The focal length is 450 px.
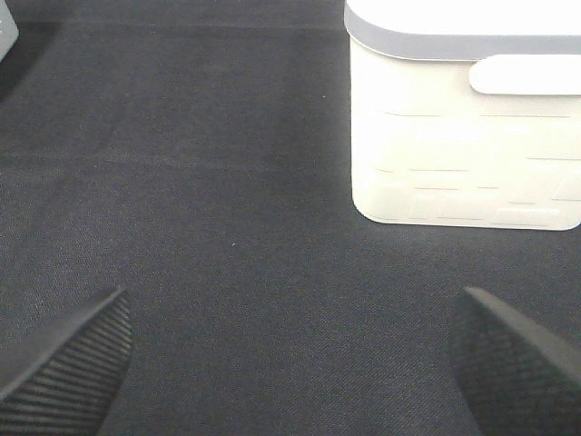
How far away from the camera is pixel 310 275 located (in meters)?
0.398

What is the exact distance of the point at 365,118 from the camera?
0.336m

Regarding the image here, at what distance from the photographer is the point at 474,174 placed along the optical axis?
14.09 inches

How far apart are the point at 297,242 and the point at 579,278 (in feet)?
0.790

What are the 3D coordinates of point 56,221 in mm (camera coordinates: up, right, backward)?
(-18, -227, -445)

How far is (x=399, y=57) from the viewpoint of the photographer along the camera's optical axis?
276 millimetres

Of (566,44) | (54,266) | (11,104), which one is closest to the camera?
(566,44)

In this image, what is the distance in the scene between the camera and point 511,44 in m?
0.263

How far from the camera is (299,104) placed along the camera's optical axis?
1.787 feet

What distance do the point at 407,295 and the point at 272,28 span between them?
44.0 cm

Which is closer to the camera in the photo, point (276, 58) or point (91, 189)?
point (91, 189)

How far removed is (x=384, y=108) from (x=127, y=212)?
0.273 m

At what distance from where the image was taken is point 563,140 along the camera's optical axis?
32.1 centimetres

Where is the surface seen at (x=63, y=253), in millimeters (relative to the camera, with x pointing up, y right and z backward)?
(-47, -209, -421)

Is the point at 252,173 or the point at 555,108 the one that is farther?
the point at 252,173

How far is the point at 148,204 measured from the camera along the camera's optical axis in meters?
0.454

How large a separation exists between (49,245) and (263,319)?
21.7 cm

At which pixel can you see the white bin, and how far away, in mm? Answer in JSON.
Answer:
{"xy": [463, 136], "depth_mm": 326}
